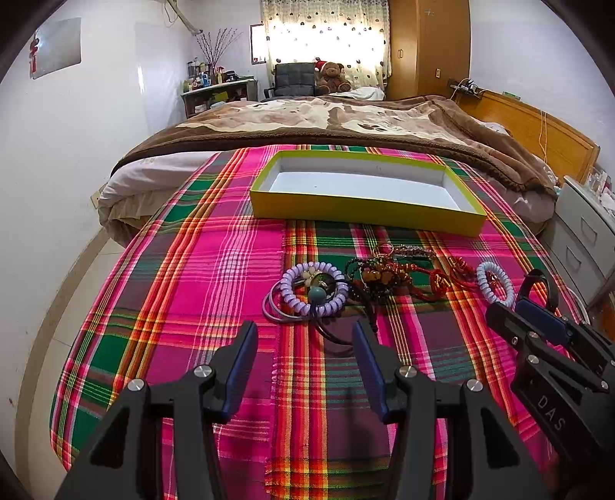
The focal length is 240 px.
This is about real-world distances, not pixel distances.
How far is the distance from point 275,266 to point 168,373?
0.126 metres

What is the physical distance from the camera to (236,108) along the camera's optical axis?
120.0 centimetres

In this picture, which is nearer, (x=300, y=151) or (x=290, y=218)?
(x=290, y=218)

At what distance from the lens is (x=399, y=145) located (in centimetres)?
53.3

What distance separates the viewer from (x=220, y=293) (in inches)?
7.36

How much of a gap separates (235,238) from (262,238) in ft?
0.097

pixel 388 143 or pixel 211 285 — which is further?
pixel 388 143

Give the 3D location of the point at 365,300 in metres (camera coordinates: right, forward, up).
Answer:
(0.047, 0.174, -0.027)

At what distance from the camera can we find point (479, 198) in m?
0.306

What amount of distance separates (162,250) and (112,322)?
0.097 metres

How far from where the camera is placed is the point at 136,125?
121.6 centimetres

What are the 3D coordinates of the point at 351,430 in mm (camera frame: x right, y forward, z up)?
(28, 111, -96)

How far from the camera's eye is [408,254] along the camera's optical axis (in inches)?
8.40

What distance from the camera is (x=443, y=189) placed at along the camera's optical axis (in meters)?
0.316

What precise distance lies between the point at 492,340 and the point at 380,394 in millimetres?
148

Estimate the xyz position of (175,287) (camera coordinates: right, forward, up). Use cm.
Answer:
(-11.5, 19.0, -2.1)

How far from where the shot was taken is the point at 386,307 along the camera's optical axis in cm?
17.5

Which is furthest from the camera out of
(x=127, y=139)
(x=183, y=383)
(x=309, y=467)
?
(x=127, y=139)

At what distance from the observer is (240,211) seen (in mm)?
275

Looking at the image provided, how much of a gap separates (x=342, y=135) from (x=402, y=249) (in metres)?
0.463

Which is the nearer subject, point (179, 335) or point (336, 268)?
point (179, 335)

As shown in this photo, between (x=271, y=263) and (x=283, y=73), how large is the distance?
2608 mm

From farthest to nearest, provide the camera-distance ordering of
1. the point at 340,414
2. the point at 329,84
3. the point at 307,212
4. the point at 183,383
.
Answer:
the point at 329,84 > the point at 307,212 > the point at 340,414 > the point at 183,383
